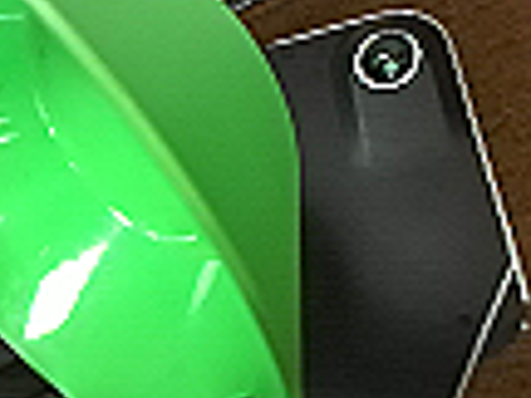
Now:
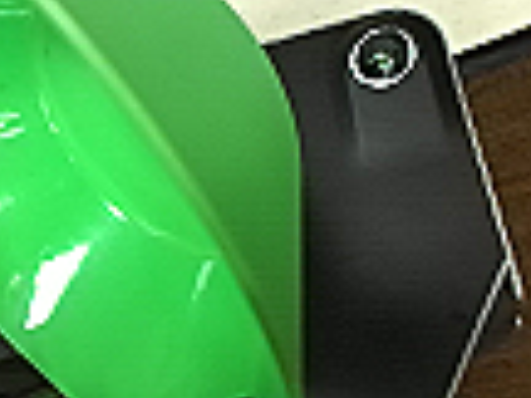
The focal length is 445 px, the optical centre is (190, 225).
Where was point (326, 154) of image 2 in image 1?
[330, 157]
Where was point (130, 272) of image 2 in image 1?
[130, 273]
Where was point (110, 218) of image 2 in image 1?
[111, 224]
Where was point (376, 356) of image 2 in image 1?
[380, 360]
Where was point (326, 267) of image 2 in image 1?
[330, 271]
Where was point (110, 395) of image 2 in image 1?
[110, 396]
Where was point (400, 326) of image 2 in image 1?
[405, 330]
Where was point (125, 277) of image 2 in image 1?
[126, 278]
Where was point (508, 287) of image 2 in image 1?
[514, 292]
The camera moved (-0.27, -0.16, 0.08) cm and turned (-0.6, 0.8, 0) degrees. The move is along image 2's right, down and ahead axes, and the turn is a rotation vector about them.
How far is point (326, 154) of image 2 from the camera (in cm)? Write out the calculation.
In image 1: (330, 157)
Lens distortion: small
Corrected for the turn = (330, 157) rotated by (0.6, -0.8, 0) degrees = (323, 153)
Shift in x = 323 - 326 = -3 px, too small to triangulate
Depth ~ 41.0 cm
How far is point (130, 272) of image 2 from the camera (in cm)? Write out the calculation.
In image 1: (130, 273)
Lens distortion: small
Corrected for the turn = (130, 273) rotated by (0.6, -0.8, 0) degrees = (124, 268)
Shift in x = 124 - 130 = -6 px, too small to triangulate
Depth ~ 20.3 cm
